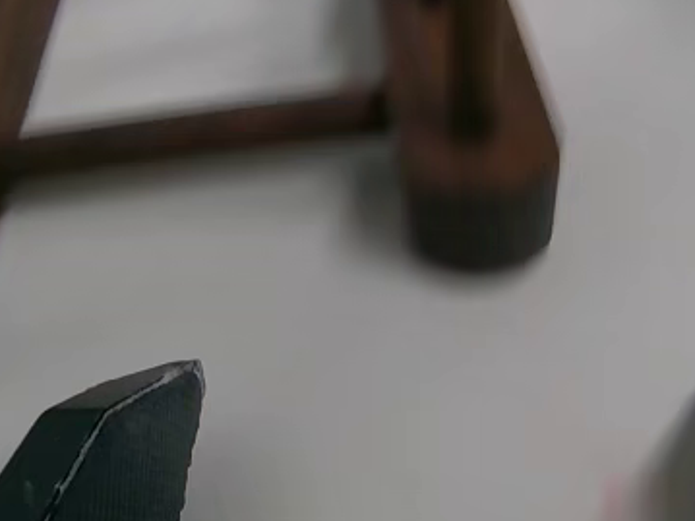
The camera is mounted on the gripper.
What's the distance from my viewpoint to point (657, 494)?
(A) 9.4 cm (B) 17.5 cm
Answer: A
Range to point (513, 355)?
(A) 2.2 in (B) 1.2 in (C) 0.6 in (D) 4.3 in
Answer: D
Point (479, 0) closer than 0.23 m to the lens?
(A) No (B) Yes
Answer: B
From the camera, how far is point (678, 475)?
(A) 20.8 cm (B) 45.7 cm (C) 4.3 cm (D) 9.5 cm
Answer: D
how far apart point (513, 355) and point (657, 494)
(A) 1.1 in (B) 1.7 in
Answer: A
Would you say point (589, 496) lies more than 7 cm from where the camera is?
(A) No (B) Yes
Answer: B
